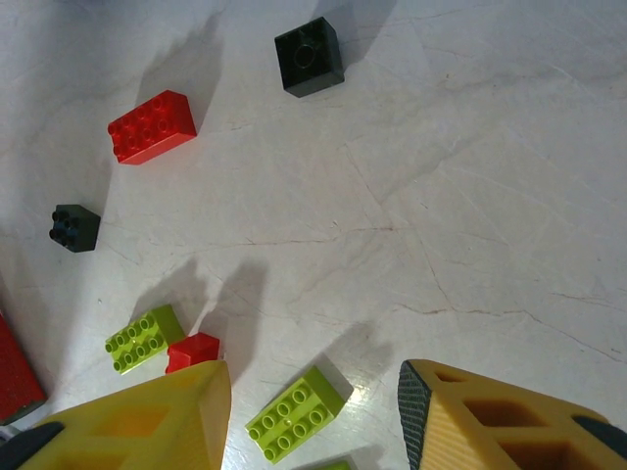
Q1. narrower than 1.7 inches, the lime brick at (310, 403)? (Y/N)
A1. Y

Q2. Determine whether the red lego at (160, 124) is narrower than 0.7 inches. (Y/N)
A2. N

Q3. Distance of the red lego at (160, 124) relative to the lime brick at (310, 403)? Answer in inches. A rough figure will do.
A3. 8 inches

